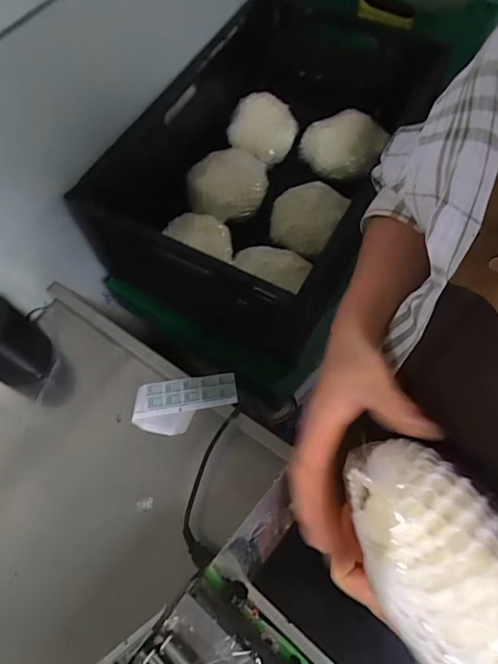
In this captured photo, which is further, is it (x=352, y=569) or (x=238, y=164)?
(x=238, y=164)

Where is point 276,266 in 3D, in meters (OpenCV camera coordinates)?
(0.045, -0.109, 0.757)

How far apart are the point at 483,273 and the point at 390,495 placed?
0.137 meters

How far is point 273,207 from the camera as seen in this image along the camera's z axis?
0.879 metres

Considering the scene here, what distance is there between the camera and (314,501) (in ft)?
0.992

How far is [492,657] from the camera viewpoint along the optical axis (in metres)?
0.227

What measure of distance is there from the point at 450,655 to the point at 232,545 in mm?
362

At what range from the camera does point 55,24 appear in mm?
668

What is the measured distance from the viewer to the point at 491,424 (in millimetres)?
260

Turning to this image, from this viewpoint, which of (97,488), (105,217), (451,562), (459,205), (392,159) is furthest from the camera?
(97,488)

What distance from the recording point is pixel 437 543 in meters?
0.248

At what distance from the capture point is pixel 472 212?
0.859ft

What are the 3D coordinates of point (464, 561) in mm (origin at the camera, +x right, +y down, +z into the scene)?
(112, 119, 239)

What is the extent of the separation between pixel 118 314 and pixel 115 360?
0.213 metres

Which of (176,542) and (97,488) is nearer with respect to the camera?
(176,542)

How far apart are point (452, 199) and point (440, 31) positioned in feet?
2.649

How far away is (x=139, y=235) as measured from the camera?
0.664 m

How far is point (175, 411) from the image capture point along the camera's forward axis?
71.1 centimetres

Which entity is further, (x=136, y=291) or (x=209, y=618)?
(x=136, y=291)

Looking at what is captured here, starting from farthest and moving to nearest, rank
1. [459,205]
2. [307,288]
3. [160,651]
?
[307,288] → [160,651] → [459,205]

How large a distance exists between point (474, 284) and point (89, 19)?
692mm

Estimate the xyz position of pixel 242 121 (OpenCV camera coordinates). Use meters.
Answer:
(-0.014, -0.435, 0.934)

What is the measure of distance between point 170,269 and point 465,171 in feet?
1.615
